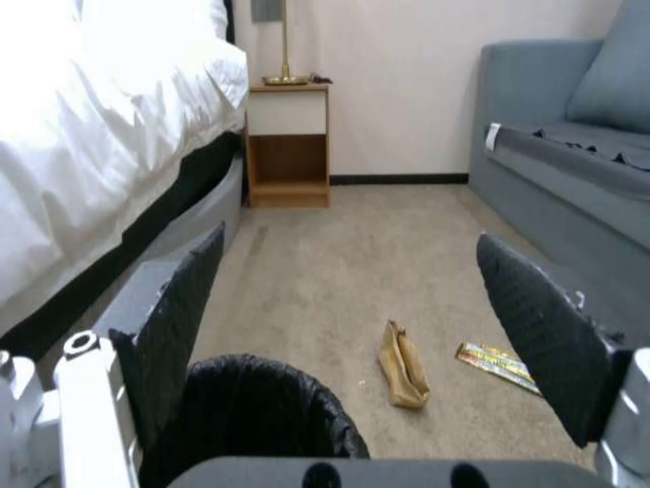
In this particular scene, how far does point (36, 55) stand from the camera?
0.48 meters

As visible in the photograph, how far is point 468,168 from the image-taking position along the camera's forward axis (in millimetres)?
1941

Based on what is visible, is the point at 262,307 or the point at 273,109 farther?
the point at 273,109

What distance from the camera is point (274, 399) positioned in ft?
1.24

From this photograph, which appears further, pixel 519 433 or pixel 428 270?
pixel 428 270

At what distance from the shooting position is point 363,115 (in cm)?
188.2

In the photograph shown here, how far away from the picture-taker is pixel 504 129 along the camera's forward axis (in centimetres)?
146.6

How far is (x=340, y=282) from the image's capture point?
1.10m

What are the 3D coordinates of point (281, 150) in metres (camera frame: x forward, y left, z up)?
(1.893, 0.249, 0.394)

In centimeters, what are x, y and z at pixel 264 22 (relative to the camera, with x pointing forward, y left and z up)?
(176.7, 32.4, 88.0)

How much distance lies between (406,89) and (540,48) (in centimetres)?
65.9

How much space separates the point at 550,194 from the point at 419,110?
0.87 metres

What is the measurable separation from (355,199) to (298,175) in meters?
0.37

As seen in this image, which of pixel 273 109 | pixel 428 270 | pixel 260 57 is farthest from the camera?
pixel 260 57

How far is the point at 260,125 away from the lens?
61.48 inches

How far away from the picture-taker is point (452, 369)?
30.97 inches

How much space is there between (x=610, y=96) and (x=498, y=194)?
0.52 meters

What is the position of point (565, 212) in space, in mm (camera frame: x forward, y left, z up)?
(1084, -791, 73)

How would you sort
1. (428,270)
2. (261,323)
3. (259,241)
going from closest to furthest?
(261,323), (428,270), (259,241)

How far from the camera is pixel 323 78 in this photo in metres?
1.76

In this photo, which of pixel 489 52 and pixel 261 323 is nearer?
pixel 261 323

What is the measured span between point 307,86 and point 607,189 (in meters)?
1.14

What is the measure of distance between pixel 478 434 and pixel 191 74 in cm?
104.8
